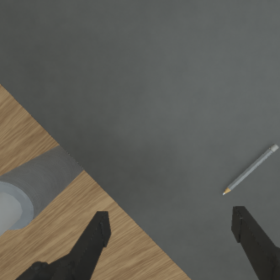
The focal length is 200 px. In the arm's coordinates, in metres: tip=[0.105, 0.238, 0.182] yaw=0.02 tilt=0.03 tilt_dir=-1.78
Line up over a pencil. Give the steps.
Pencil: at (251, 167)
Going straight down, the gripper lands at: (169, 156)
Offset right in the picture: about 0.126 m
Offset up in the picture: about -0.021 m
Picture right, in the arm's axes = (cos(yaw), sin(yaw)) = (cos(0.02), sin(0.02)) = (1.000, 0.020)
Picture up, in the arm's axes = (-sin(yaw), cos(yaw)) = (-0.020, 1.000)
Move = offset right * picture right + offset up * picture up = 0.126 * (1.000, 0.020) + (-0.021) * (-0.020, 1.000) = (0.126, -0.018) m
New position = tip + move = (0.105, 0.238) + (0.126, -0.018) = (0.231, 0.220) m
Distance to move = sqrt(0.126^2 + (-0.018)^2) = 0.127 m
Lined up to begin with (within 0.02 m)? 0.127 >= 0.02, so no
